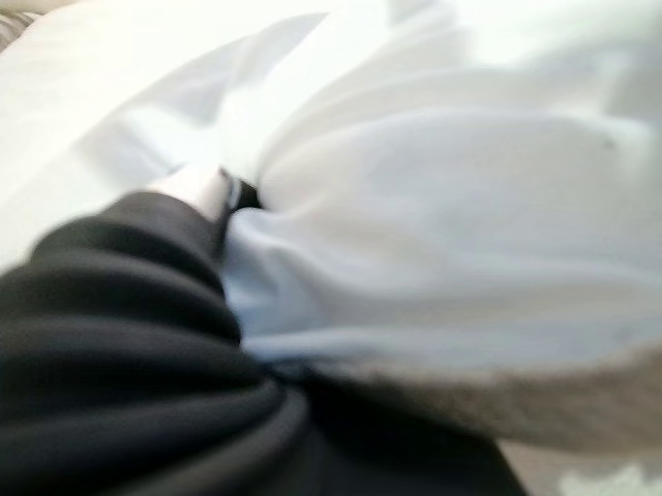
depth at the bunched duvet @ (444, 227):
3.1 inches
depth reading for the surface at (345, 382):
2.7 inches
the surface at (510, 420) distance from lens:
2.5 inches
the surface at (412, 255) z-depth:
3.0 inches
spatial distance the surface at (384, 359) to the bunched duvet @ (444, 227):
1.4 inches
